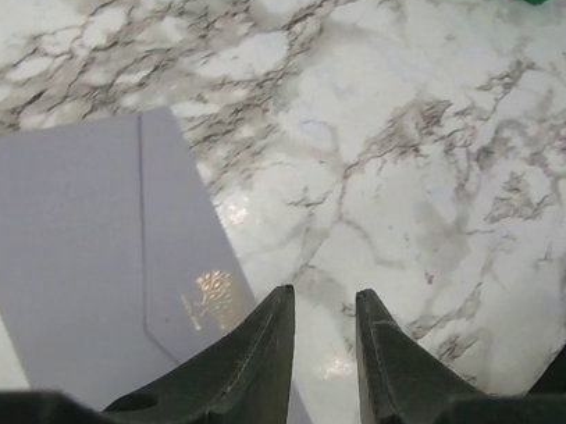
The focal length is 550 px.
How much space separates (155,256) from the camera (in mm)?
280

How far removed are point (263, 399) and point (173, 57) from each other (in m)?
0.268

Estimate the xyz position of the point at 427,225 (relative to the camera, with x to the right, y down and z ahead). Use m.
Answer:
(0.101, 0.010, 0.371)

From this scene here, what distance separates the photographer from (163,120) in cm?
30.9

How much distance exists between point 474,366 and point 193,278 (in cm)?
19.6

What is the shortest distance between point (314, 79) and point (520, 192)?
0.197 meters

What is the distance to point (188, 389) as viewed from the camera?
81 millimetres

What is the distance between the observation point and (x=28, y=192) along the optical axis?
0.266 m

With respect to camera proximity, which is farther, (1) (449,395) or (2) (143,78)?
(2) (143,78)

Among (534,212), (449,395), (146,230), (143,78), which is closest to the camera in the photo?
(449,395)

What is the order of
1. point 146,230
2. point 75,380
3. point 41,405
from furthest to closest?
1. point 146,230
2. point 75,380
3. point 41,405

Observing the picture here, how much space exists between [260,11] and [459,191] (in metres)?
0.189

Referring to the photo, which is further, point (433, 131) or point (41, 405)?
point (433, 131)

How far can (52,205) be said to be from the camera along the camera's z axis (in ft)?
0.881

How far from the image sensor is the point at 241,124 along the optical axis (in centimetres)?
33.2

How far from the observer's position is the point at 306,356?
0.978ft

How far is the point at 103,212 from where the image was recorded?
0.277 meters

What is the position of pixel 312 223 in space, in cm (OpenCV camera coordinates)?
(1.8, 0.7, 33.0)

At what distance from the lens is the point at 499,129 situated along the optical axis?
44.5 cm

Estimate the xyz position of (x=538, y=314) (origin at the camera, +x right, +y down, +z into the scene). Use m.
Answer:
(0.194, 0.078, 0.391)

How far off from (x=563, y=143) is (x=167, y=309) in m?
0.396

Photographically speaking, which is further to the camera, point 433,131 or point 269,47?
point 433,131

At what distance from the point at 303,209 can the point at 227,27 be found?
126mm
